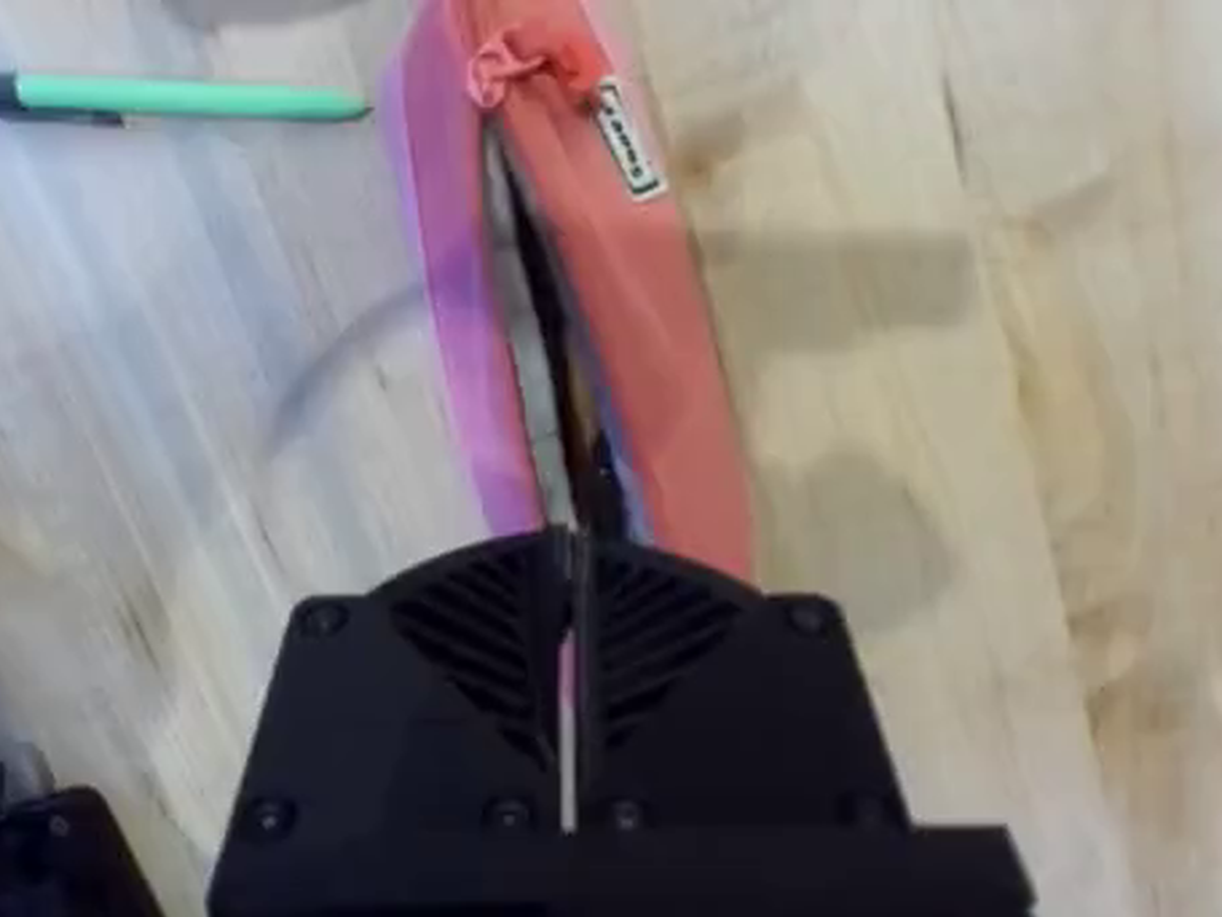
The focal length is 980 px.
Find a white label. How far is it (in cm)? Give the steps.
Pixel: (615, 132)
Edges: (598, 84), (653, 198)
Size in the image = √((653 - 598)² + (198 - 84)²) = 127 px
Real size ≈ 3.2 cm
Distance = focal length × real size / size in the image = 980 × 3.2 / 127 = 24.7 cm
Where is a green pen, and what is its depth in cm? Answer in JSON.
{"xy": [14, 95], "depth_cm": 32.4}
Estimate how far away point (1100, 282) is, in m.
0.334
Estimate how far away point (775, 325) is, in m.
0.341
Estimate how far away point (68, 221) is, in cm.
34.1
